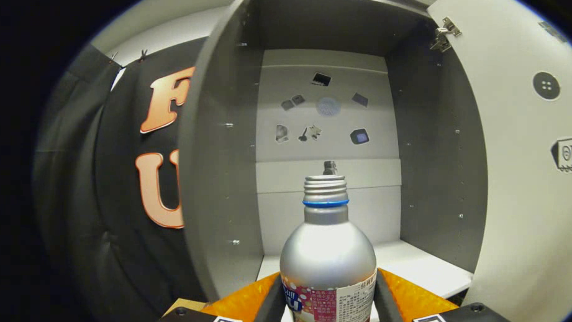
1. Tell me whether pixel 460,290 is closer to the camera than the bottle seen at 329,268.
No
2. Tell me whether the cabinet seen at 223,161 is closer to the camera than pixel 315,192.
No
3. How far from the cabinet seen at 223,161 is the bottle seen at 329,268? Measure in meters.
0.196
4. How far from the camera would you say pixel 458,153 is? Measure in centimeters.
25.5
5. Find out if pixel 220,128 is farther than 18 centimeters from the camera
Yes
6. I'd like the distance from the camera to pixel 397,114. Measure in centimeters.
47.4
